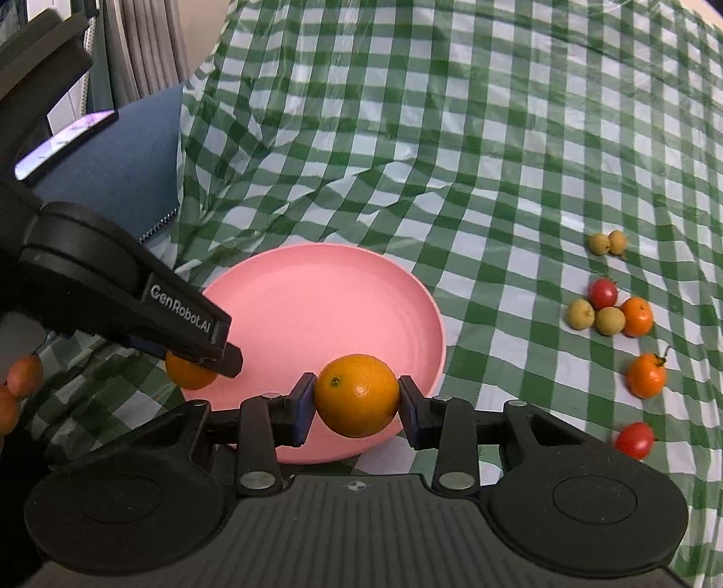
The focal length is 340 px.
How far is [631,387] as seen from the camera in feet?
0.681

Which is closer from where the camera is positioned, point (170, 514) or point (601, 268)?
point (170, 514)

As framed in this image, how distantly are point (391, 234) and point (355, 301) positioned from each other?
0.104 m

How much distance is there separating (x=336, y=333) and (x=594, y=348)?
0.226m

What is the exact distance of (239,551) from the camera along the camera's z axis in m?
0.038

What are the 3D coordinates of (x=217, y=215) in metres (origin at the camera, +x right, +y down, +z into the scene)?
(-0.166, -0.103, 0.365)

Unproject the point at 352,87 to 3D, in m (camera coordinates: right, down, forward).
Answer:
(-0.009, -0.324, 0.435)

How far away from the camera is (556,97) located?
361mm

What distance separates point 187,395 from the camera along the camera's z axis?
0.651 feet

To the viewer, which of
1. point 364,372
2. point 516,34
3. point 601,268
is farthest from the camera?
point 516,34

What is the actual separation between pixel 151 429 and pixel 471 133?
1.602ft

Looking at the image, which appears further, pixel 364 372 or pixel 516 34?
pixel 516 34

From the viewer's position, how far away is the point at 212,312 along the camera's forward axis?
11.8 cm

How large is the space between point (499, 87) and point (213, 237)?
43.5 cm

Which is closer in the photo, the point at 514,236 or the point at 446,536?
the point at 446,536

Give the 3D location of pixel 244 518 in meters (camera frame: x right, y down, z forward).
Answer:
(-0.019, 0.036, 0.046)

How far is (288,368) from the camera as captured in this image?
24.0 cm

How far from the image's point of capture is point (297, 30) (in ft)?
1.330

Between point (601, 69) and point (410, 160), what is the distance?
0.356 meters

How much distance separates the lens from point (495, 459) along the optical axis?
0.188 meters

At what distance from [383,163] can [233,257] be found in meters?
0.252

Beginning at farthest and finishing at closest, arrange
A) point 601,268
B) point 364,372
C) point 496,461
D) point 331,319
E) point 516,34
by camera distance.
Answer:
point 516,34 → point 601,268 → point 331,319 → point 496,461 → point 364,372

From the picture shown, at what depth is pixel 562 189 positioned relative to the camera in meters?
0.375
